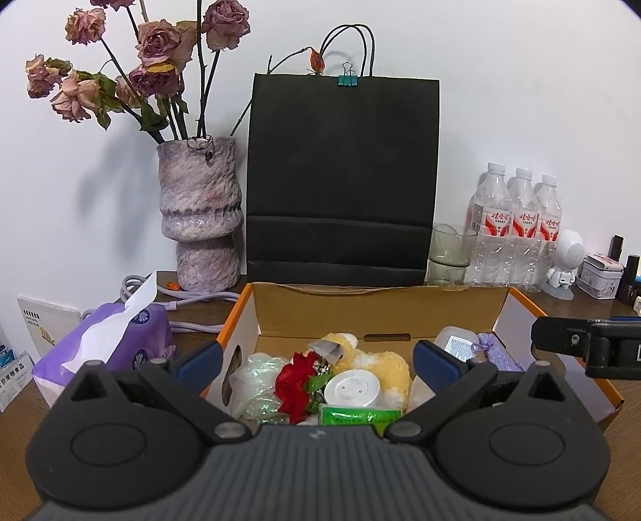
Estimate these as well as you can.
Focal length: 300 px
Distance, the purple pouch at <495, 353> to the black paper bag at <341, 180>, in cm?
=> 27.0cm
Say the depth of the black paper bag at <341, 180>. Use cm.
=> 37.2cm
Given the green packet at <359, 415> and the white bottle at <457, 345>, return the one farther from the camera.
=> the white bottle
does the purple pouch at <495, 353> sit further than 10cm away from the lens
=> yes
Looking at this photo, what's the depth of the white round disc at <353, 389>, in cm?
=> 18.3cm
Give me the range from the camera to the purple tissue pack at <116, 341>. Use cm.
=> 17.6cm
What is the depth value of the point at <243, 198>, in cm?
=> 46.2cm
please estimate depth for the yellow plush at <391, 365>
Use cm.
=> 21.9cm
